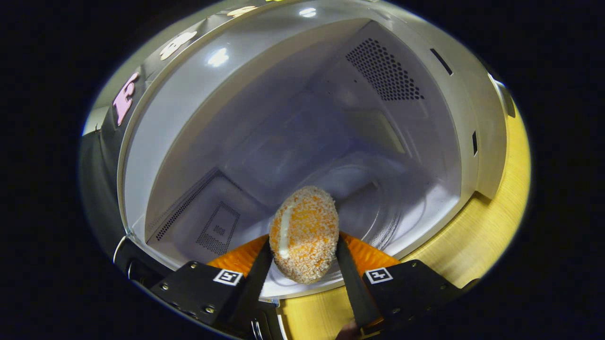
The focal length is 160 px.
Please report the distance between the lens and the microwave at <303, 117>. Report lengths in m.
0.279 metres
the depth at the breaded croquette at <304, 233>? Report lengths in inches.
4.3 inches
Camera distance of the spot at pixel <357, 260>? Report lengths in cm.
8.3 centimetres
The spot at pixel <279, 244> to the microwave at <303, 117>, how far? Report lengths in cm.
25.5 centimetres
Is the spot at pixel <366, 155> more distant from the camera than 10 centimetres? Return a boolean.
true
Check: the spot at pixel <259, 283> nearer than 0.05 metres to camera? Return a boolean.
false
